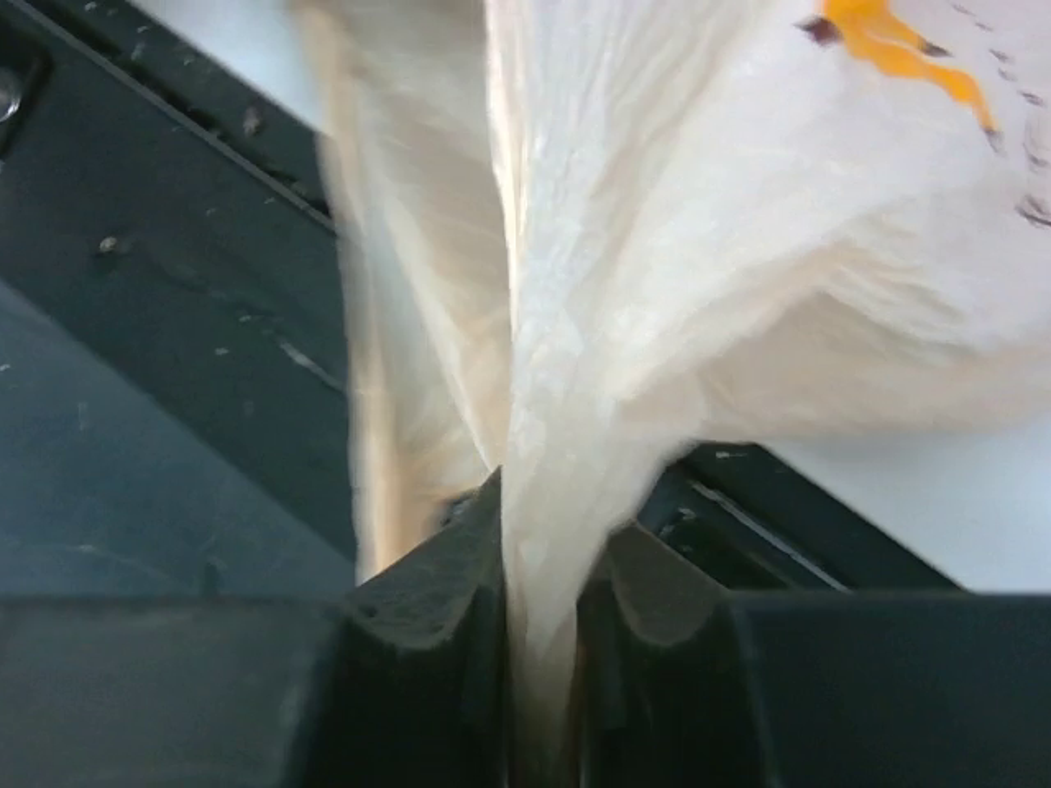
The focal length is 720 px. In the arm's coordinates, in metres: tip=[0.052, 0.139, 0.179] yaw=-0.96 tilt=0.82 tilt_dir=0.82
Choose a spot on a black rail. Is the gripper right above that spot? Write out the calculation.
Black rail: at (115, 245)
Where the gripper would land: (636, 405)
Error right in the image ≈ -0.281 m
Error up in the image ≈ 0.081 m
Image right, in the arm's axes = (cos(yaw), sin(yaw)) = (cos(-0.96), sin(-0.96)) = (0.574, -0.819)
Image up, in the arm's axes = (-sin(yaw), cos(yaw)) = (0.819, 0.574)
Move = error right × image right + error up × image up = -0.281 × (0.574, -0.819) + 0.081 × (0.819, 0.574) = (-0.095, 0.277) m
New position = tip + move = (0.052, 0.139) + (-0.095, 0.277) = (-0.043, 0.416) m
Distance to move = √((-0.095)² + 0.277²) = 0.293 m
Lined up (within 0.02 m)? 0.293 ≥ 0.02, so no
